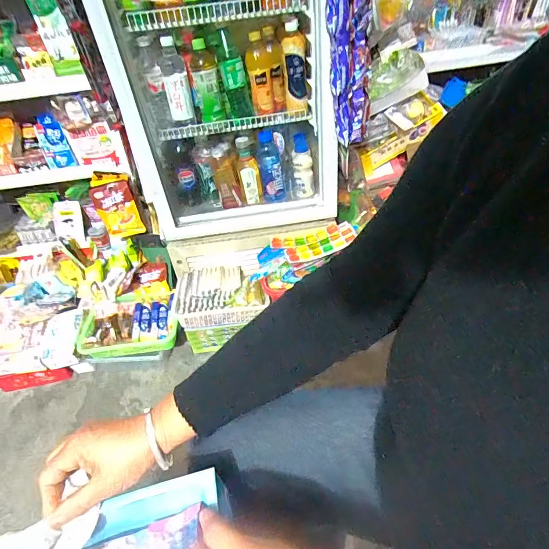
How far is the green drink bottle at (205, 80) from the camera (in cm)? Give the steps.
Edge pixels: (198, 37), (213, 121)
Real span ≈ 22.7 cm
Apparent span = sqrt((213 - 198)^2 + (121 - 37)^2) = 85 px
Focal length ≈ 370 px
Distance from the camera = focal length * real span / apparent span = 370 * 22.7 / 85 = 98.8 cm
